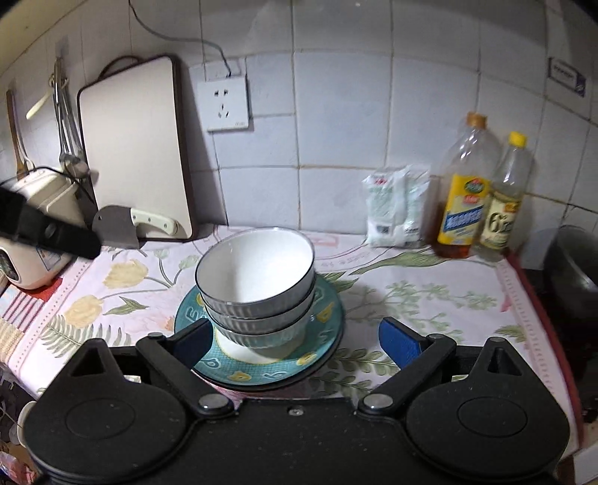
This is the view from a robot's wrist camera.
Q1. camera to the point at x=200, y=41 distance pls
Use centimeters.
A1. 33.4 centimeters.

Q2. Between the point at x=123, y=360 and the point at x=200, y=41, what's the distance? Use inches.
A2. 18.8 inches.

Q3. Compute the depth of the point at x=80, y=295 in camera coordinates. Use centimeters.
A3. 41.0 centimeters.

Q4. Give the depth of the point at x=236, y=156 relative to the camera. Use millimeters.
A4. 468 millimeters.

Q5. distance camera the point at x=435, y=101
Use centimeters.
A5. 35.0 centimeters.

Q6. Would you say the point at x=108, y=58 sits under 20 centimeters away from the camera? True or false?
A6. False.

